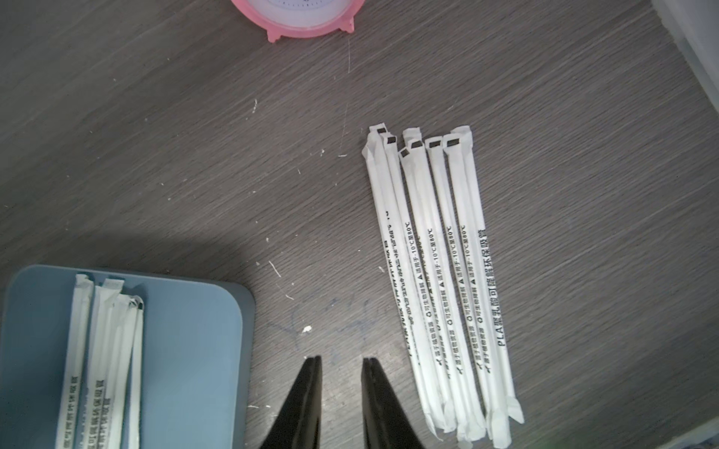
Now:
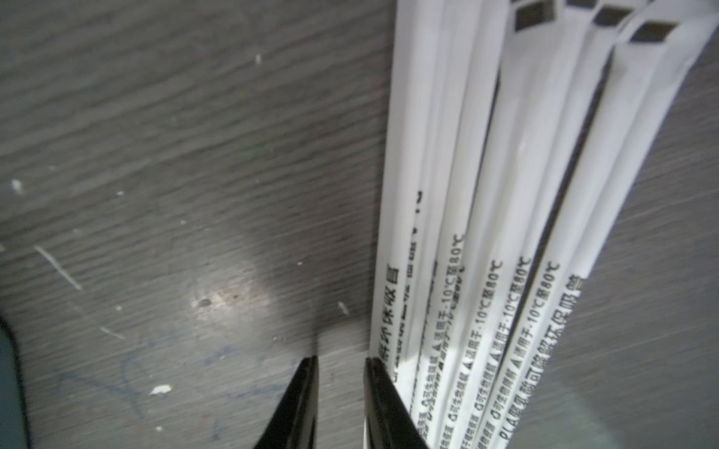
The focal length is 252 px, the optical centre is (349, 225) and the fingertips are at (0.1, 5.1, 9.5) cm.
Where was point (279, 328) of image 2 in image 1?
[355, 284]
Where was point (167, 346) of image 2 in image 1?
[310, 301]
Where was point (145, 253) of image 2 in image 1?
[303, 256]
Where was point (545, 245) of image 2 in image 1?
[457, 219]
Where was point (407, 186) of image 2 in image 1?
[381, 210]
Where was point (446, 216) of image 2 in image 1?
[400, 217]
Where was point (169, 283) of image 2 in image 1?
[311, 268]
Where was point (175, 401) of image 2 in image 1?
[312, 336]
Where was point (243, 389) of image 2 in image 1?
[343, 325]
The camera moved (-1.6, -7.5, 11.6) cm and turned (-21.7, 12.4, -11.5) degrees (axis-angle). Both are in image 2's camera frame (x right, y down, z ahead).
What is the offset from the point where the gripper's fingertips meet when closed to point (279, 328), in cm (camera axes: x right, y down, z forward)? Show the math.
Match in image 1: (355, 284)
Lens distortion: small
Without the rotation = (355, 284) rotated by (21.7, -12.4, 11.5) degrees = (298, 182)
Parallax in y = 182 − 328 = -146 px
Pixels from centre = 182 − 225 = -43 px
Depth = (focal length × move down − pixels from centre × move ahead) ÷ parallax = (252 × (-7.5) − (-43) × 11.6) ÷ (-146) = (-1890 − (-498.8)) ÷ (-146) = -1391.2 ÷ (-146) = 9.5 cm
Right of the camera ≈ -2.6 cm
Down from the camera ≈ 3.6 cm
Offset = (right, down, depth) − fingertips = (-2.6, 3.6, 9.5) − (0.1, 5.1, 9.5) = (-2.7, -1.5, 0.0) cm
Between the fingers? maybe
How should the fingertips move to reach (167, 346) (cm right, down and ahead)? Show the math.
Match in image 1: (310, 301)
Lens distortion: small
Without the rotation = (310, 301) rotated by (21.7, -12.4, 11.5) degrees = (248, 190)
Parallax in y = 190 − 346 = -156 px
Pixels from centre = 190 − 225 = -35 px
Depth = (focal length × move down − pixels from centre × move ahead) ÷ parallax = (252 × (-7.5) − (-35) × 11.6) ÷ (-156) = (-1890 − (-406)) ÷ (-156) = -1484 ÷ (-156) = 9.5 cm
Right of the camera ≈ -6.9 cm
Down from the camera ≈ 4.2 cm
Offset = (right, down, depth) − fingertips = (-6.9, 4.2, 9.5) − (0.1, 5.1, 9.5) = (-7.0, -0.9, 0.0) cm
Between the fingers? no
